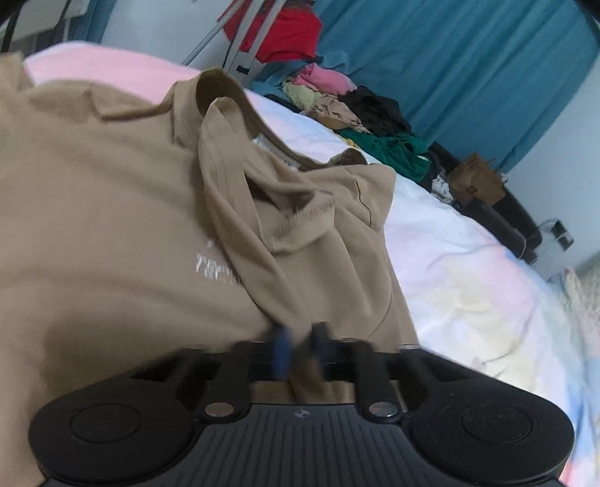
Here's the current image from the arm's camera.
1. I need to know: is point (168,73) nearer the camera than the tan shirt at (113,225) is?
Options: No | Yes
No
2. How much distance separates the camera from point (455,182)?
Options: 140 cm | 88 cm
140 cm
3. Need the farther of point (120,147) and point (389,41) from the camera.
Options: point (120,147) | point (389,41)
point (389,41)
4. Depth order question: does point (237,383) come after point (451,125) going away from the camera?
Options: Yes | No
No
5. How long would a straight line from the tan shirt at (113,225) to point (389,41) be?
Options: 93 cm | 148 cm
148 cm
